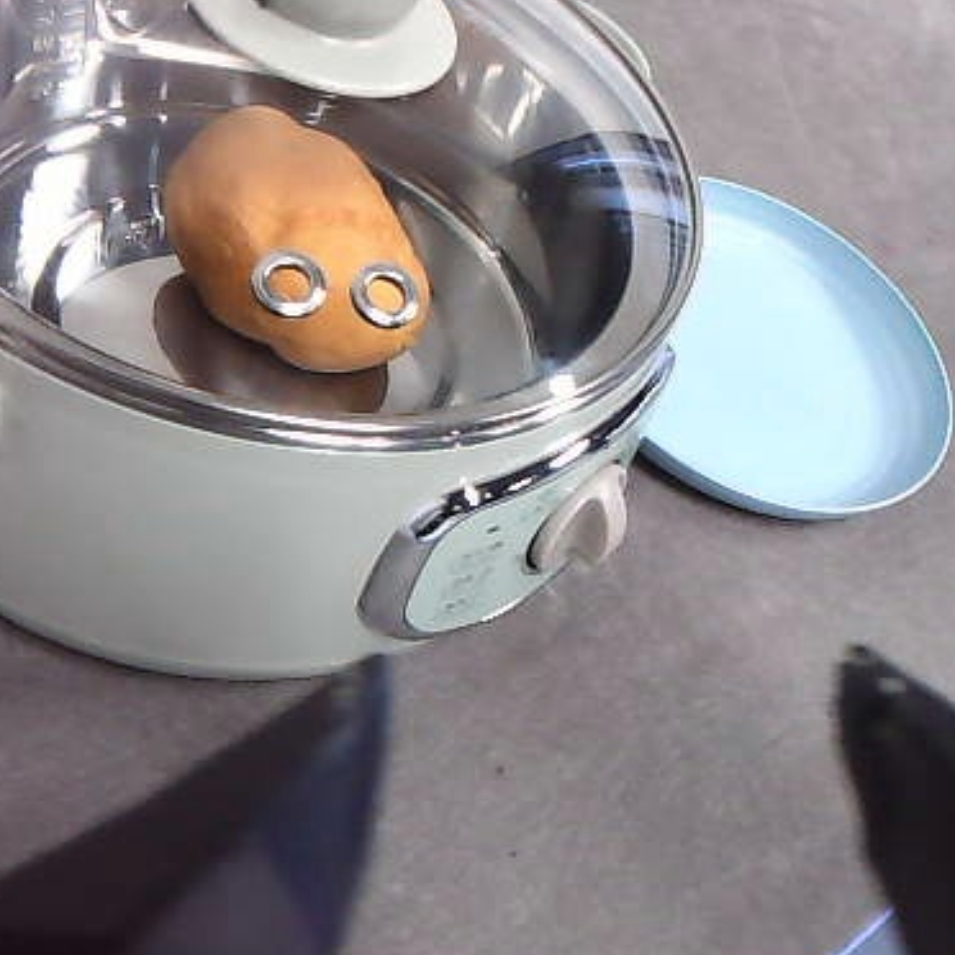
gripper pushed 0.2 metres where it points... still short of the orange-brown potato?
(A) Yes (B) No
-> (A) Yes
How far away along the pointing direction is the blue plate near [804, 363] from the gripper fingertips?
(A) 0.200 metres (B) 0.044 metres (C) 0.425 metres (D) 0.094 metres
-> (C) 0.425 metres
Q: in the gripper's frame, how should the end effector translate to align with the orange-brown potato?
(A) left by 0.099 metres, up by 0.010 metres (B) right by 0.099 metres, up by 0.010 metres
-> (A) left by 0.099 metres, up by 0.010 metres
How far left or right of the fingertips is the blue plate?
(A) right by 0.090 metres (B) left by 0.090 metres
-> (A) right by 0.090 metres
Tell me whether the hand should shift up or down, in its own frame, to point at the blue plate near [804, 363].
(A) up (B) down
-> (B) down
